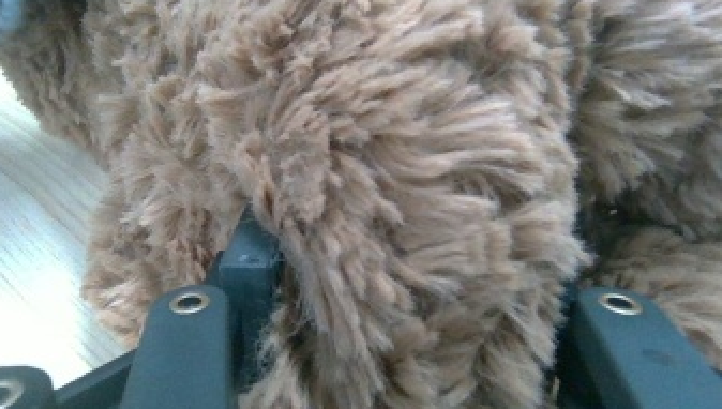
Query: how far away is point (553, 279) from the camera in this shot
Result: ~2.8 in.
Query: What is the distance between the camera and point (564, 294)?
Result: ~2.9 in.
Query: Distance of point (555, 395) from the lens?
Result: ~2.9 in.
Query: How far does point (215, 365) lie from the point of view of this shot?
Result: ~2.3 in.
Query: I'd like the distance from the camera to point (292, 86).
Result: ~2.9 in.
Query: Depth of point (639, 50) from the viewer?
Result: ~3.1 in.
